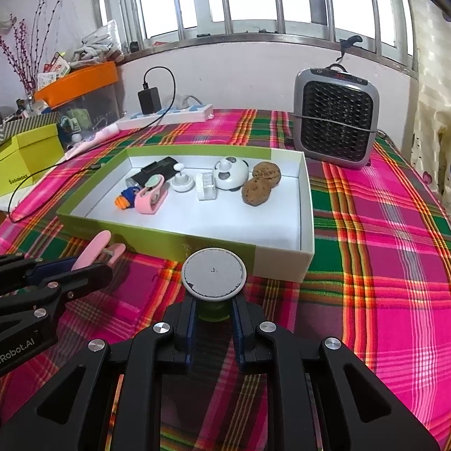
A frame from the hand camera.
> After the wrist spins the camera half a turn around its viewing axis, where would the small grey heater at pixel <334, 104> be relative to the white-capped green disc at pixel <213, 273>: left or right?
Left.
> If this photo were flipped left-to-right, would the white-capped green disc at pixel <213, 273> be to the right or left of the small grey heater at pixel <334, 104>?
Right.
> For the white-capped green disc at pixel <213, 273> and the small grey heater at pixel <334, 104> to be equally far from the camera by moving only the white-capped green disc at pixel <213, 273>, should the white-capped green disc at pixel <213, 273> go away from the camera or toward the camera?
Away from the camera.
